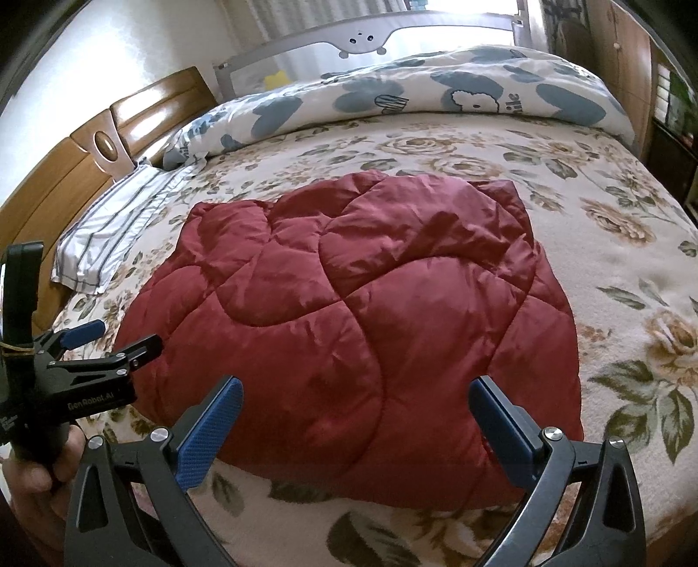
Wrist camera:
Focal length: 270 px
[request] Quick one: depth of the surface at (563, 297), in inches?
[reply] About 6.1 inches.
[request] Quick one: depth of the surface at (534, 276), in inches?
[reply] About 6.8 inches.
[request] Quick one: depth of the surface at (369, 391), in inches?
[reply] About 5.7 inches.
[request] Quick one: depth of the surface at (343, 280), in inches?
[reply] About 7.2 inches.
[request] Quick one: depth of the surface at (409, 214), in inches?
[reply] About 8.1 inches.
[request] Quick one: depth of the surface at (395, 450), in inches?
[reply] About 5.1 inches.
